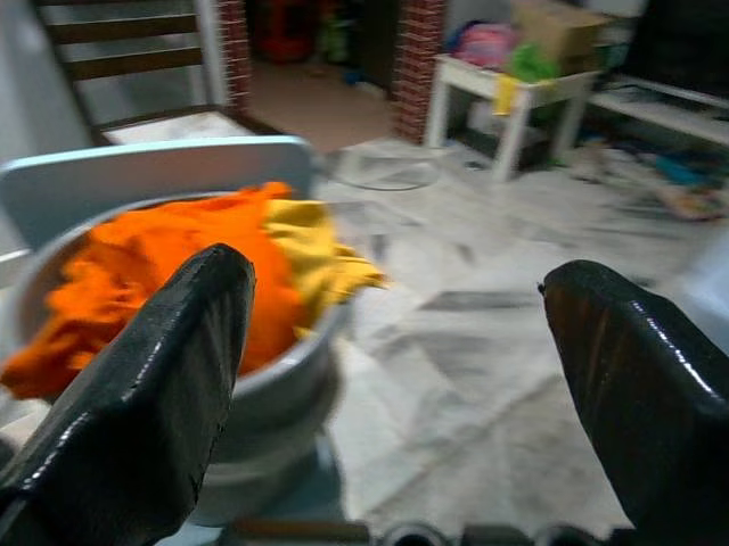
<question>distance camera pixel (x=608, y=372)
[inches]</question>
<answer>Approximately 3.0 inches.</answer>
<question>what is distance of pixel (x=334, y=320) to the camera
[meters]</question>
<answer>I'd estimate 0.405 meters.</answer>
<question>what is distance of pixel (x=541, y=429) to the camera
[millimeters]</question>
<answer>The depth is 951 millimeters.</answer>
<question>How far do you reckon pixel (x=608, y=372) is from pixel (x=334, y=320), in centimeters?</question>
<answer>About 33.6 centimeters apart.</answer>
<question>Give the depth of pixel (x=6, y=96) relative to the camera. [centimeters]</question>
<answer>It's roughly 100.9 centimeters from the lens.</answer>
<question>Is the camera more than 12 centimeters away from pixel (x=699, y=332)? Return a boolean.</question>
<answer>False</answer>
